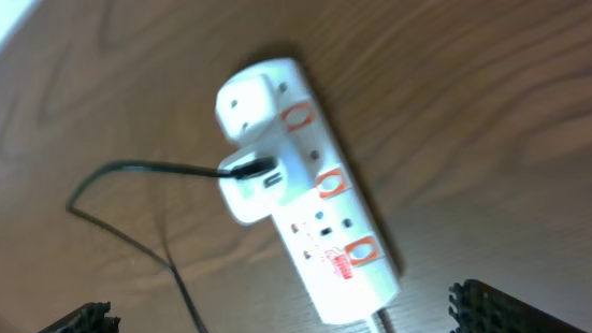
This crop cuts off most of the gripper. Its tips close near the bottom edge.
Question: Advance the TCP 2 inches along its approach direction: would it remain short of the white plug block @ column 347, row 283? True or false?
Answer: True

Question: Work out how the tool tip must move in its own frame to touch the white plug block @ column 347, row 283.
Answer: Right: 2.3 inches / down: 3.9 inches / forward: 5.4 inches

